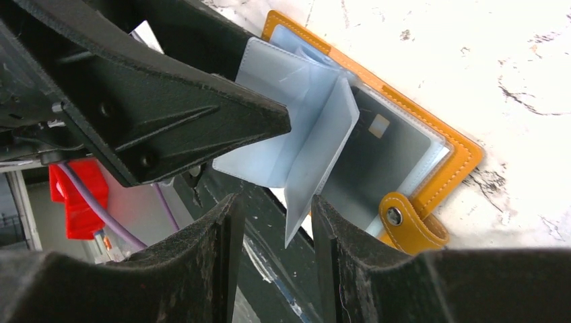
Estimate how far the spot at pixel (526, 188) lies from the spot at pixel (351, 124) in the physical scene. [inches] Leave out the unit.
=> 3.1
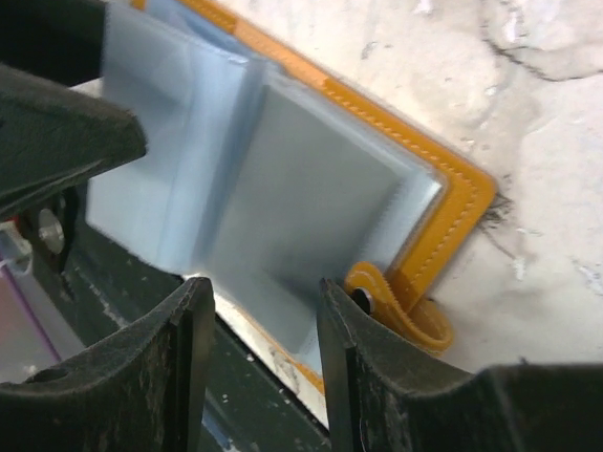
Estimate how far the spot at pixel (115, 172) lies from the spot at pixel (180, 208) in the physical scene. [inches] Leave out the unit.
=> 1.4
